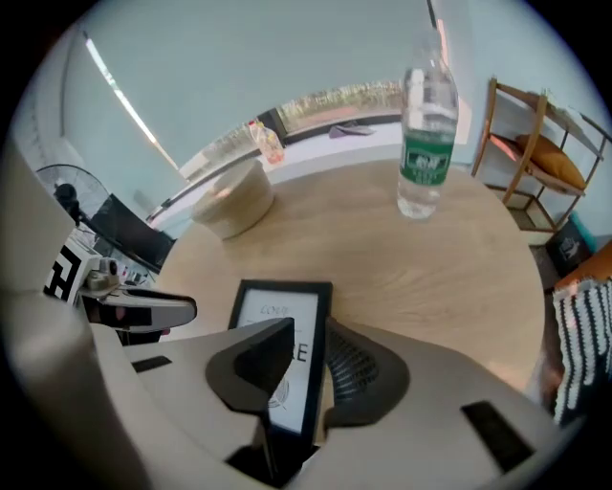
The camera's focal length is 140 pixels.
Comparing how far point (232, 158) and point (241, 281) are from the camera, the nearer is point (241, 281).
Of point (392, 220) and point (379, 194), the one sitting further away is point (379, 194).
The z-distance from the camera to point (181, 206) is 1.101 m.
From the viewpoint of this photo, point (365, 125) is 0.683 m away.
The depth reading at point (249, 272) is 0.251 m.
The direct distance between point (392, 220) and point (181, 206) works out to 1.650 m.
